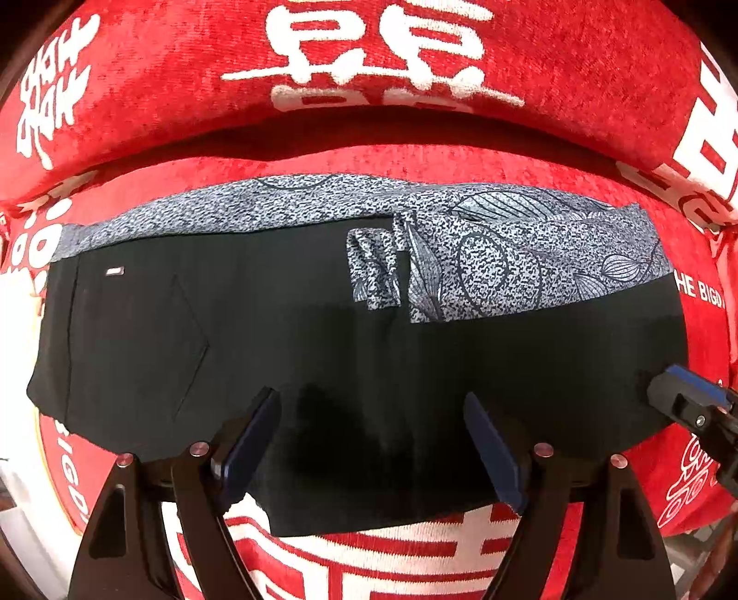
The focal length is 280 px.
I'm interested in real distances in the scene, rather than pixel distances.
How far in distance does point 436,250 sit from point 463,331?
0.171 ft

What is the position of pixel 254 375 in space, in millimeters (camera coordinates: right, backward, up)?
(-80, -183, -43)

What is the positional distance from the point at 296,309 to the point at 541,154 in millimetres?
253

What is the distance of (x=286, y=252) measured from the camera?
7.66 inches

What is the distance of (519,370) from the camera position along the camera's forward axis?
0.520 ft

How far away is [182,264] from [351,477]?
209 mm

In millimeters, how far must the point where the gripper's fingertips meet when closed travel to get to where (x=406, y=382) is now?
42

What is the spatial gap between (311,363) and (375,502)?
0.098 meters

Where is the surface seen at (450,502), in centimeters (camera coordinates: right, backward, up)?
(4.9, -14.2, -11.6)

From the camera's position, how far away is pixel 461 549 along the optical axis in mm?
139

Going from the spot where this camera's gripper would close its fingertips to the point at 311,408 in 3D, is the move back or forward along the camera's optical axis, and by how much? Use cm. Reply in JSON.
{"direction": "forward", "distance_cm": 4.1}

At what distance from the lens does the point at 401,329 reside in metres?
0.174

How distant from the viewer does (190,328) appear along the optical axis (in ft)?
0.631

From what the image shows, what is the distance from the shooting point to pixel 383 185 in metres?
0.189

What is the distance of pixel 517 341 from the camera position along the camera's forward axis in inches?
6.40

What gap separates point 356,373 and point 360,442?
0.141 ft

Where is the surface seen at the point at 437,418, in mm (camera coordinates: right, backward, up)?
(40, -158, -62)

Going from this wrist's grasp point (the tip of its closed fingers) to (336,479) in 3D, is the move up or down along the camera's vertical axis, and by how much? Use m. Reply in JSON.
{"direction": "down", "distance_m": 0.068}

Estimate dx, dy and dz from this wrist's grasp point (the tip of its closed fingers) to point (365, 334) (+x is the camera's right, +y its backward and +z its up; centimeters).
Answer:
(-0.3, -4.7, 2.1)

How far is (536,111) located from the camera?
14.2 centimetres

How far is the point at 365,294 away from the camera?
18.0 centimetres

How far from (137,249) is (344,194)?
0.204 metres
